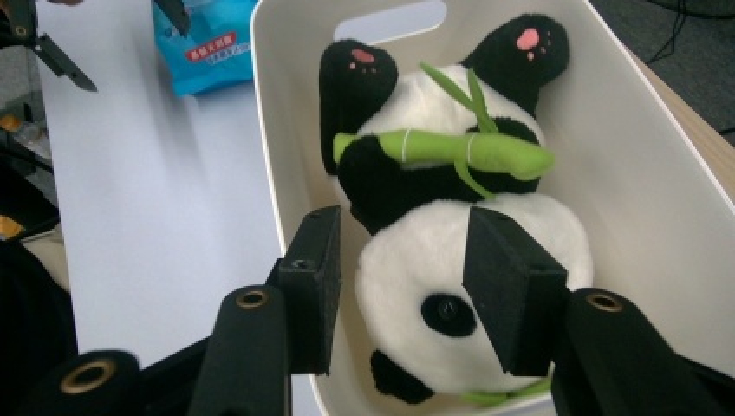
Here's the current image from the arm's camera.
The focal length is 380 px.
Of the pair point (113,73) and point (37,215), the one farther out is point (37,215).
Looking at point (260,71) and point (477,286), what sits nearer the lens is point (477,286).
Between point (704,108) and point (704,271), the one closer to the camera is point (704,271).
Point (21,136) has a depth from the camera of 107.0 cm.
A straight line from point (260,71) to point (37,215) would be 59.6 cm long.
